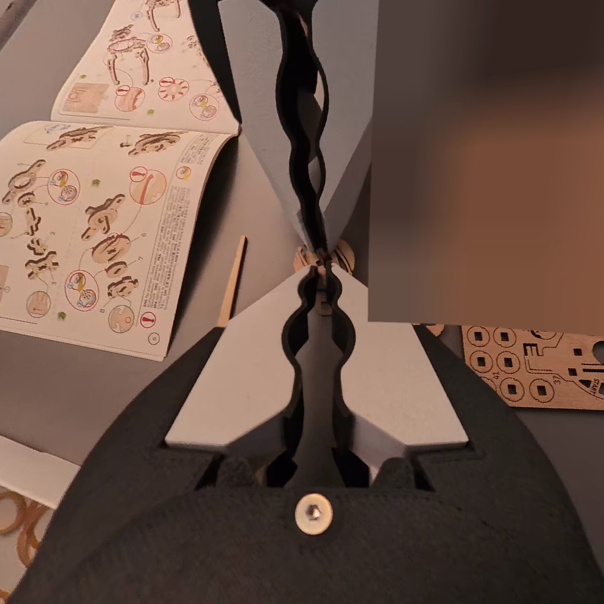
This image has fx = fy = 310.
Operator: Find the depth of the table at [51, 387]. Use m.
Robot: 0.18
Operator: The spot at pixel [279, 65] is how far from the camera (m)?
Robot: 0.12
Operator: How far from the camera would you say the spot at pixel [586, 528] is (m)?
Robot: 0.12
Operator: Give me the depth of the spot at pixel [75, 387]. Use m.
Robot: 0.17
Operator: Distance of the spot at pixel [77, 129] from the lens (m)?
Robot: 0.21
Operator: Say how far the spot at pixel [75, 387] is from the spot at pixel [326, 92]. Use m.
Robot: 0.19
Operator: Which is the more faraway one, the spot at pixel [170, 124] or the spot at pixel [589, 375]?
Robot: spot at pixel [170, 124]
